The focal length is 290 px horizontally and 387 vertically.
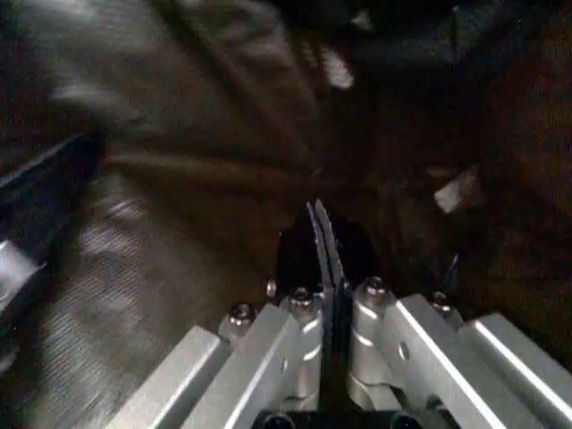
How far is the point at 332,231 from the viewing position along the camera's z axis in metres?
0.118
